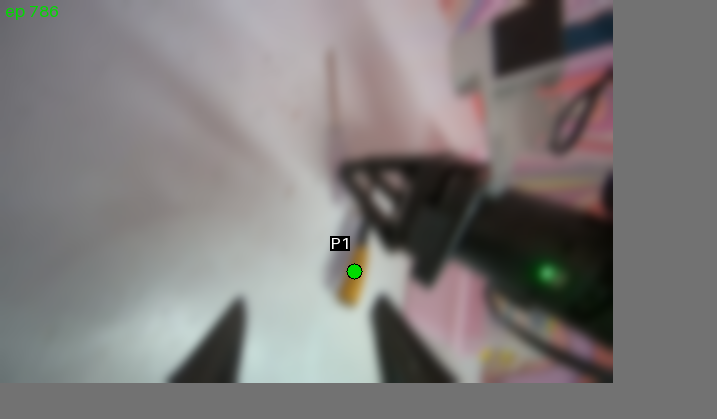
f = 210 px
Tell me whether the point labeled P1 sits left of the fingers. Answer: Nope.
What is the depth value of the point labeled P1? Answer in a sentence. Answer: Measured from the camera, the point labeled P1 is 21.4 cm away.
